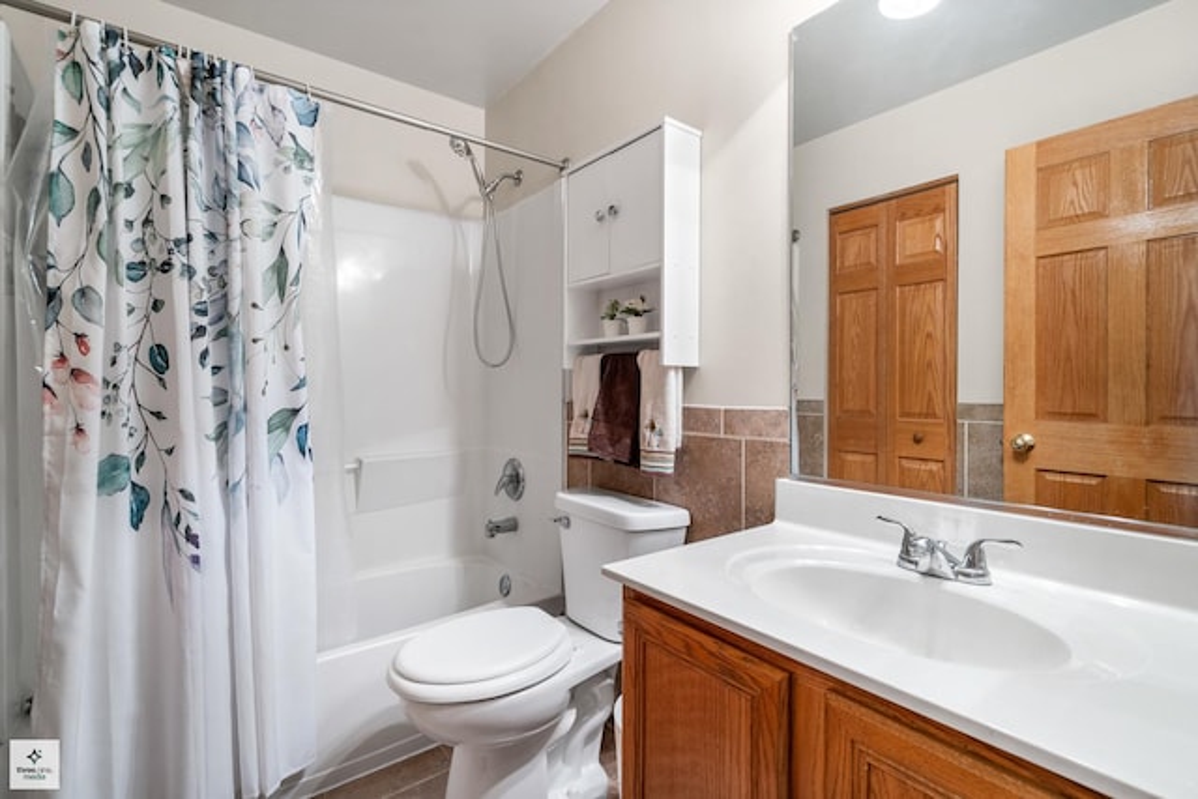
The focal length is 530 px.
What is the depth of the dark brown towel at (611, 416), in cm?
159.5
